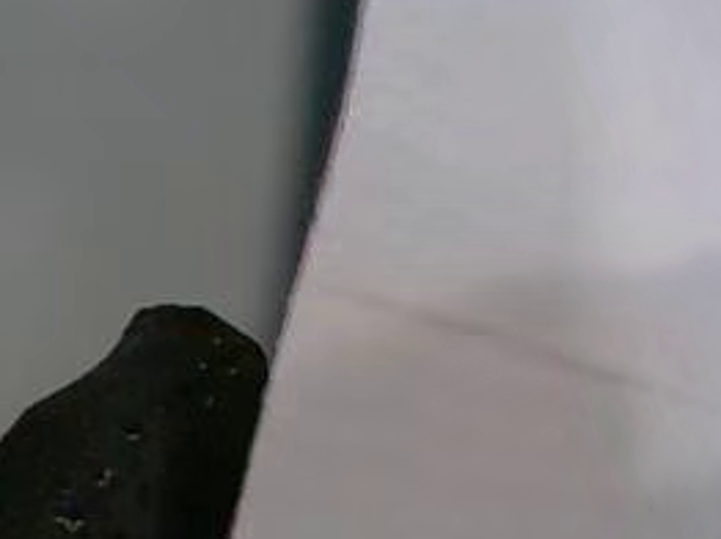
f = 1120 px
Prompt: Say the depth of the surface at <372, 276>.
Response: ~3.1 in.

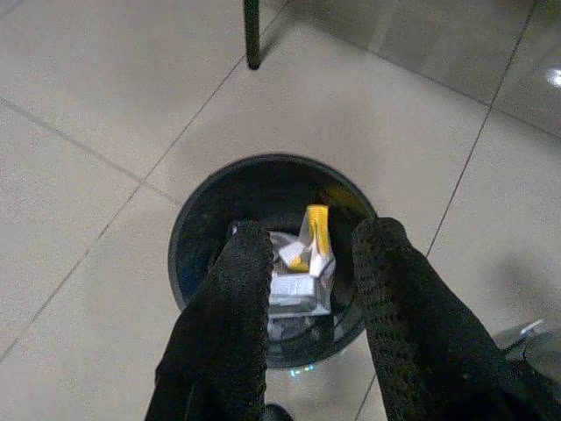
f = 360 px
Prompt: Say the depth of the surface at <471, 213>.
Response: ~27.7 in.

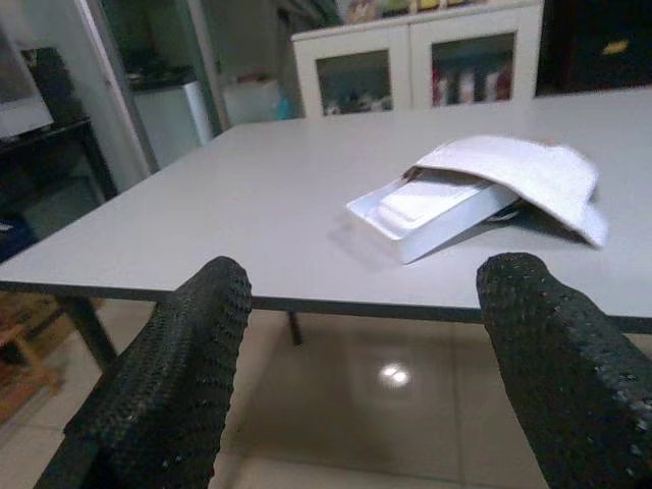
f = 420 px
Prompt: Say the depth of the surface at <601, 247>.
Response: ~14.3 in.

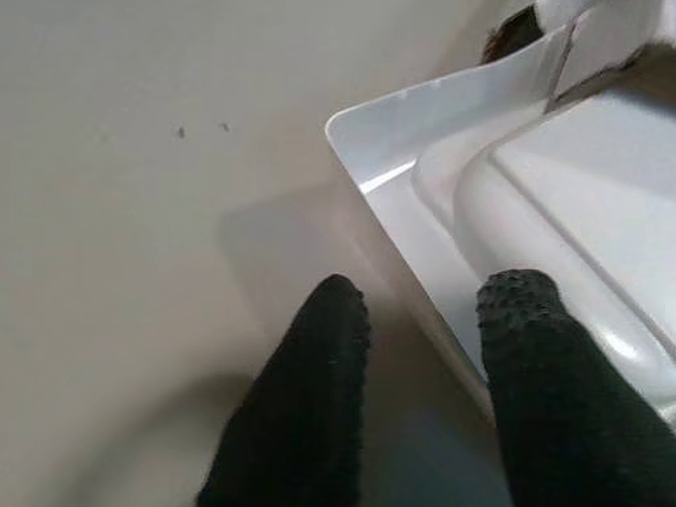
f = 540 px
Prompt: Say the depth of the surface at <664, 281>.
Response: ~3.7 in.

